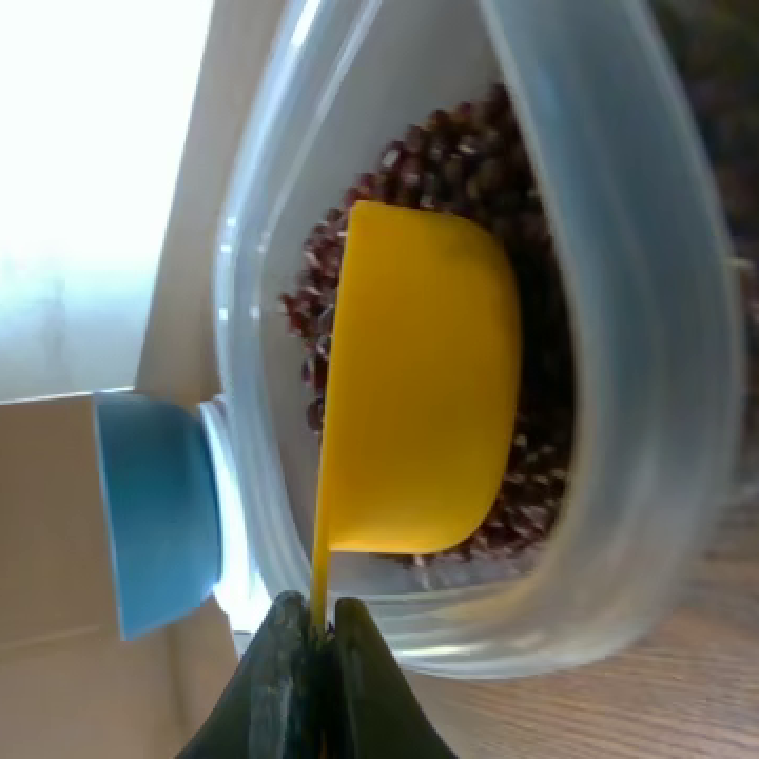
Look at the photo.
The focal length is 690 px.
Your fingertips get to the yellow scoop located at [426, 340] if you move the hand 0.01 m right, 0.03 m up and 0.02 m forward.
